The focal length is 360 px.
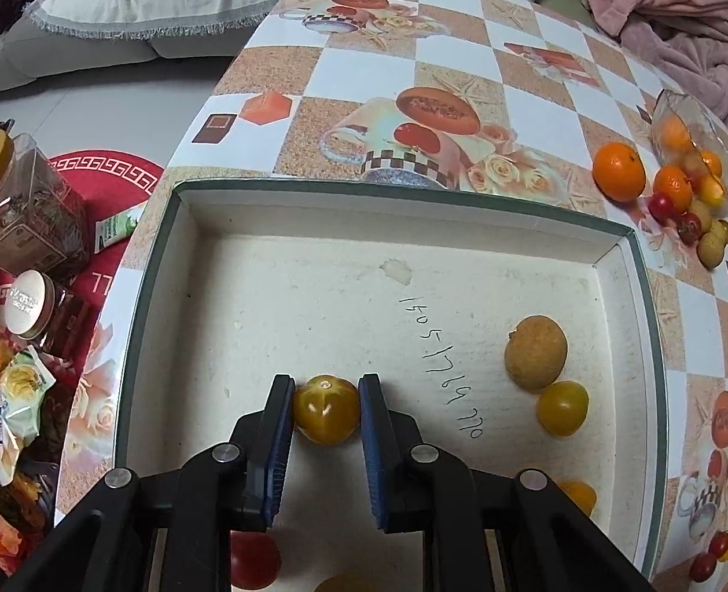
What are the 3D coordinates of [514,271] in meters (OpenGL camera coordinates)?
(0.071, 0.011, -0.158)

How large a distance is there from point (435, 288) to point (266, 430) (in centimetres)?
9.3

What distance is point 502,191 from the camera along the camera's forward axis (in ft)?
0.585

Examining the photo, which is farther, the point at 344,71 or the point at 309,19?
the point at 309,19

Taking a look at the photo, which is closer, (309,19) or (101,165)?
(309,19)

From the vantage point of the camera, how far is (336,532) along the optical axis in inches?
4.34

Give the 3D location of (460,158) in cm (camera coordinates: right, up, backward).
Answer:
(5.5, 7.6, -18.3)

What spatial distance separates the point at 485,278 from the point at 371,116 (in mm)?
112

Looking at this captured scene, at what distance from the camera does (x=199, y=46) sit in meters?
0.734

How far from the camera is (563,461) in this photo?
127mm

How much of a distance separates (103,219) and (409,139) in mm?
392

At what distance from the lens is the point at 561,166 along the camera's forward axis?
0.632 ft

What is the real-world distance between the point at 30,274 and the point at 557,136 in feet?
1.605

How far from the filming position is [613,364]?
0.146m

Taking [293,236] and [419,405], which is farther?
[293,236]

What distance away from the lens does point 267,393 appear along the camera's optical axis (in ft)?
0.417

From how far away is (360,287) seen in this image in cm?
14.6

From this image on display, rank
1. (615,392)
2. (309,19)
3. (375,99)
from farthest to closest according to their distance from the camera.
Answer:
(309,19) > (375,99) > (615,392)

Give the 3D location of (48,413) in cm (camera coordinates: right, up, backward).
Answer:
(-29.7, -11.5, -22.7)

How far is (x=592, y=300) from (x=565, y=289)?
0.019 metres

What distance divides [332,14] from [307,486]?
33.3cm

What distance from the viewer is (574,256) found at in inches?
6.33

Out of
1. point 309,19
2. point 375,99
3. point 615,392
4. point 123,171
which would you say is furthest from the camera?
point 123,171
